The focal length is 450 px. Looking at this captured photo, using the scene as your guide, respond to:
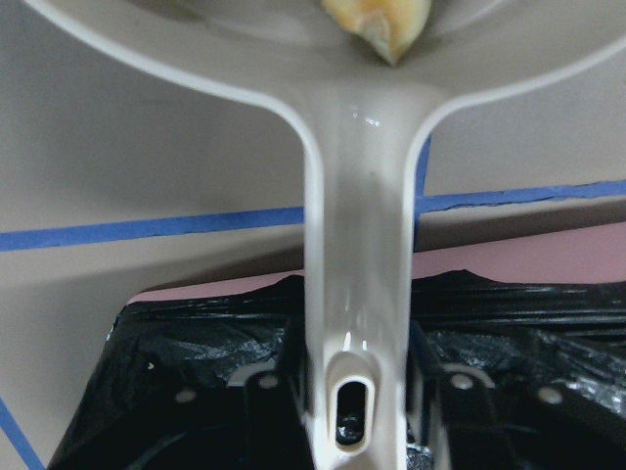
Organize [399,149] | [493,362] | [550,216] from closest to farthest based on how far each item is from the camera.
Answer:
[399,149] < [493,362] < [550,216]

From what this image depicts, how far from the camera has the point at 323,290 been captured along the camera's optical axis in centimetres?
12.9

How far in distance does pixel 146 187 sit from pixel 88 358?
9.7 centimetres

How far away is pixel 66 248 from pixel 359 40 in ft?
0.481

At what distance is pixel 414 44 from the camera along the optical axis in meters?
0.155

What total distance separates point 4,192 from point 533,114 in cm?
22.2

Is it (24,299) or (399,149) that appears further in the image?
(24,299)

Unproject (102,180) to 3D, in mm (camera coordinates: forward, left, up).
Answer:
(182, 87, 22)

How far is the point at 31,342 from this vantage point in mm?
212

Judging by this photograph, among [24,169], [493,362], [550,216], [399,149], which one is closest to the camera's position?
[399,149]

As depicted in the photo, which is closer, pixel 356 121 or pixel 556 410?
pixel 556 410

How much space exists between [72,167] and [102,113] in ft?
0.085

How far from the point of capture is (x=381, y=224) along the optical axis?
12.8 centimetres

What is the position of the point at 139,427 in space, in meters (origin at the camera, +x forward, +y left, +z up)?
(0.088, 0.035, -0.038)

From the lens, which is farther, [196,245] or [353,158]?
[196,245]

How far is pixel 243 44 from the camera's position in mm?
146

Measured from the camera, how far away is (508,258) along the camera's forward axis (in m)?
0.210

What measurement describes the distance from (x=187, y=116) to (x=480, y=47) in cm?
10.9

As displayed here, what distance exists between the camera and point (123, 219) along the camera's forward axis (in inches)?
7.54

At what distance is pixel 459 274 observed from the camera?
0.641ft

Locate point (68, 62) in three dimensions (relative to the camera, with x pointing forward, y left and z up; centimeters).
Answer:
(16.1, 8.9, 6.1)

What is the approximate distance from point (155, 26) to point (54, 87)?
2.52 inches

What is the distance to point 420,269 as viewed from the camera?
201 mm
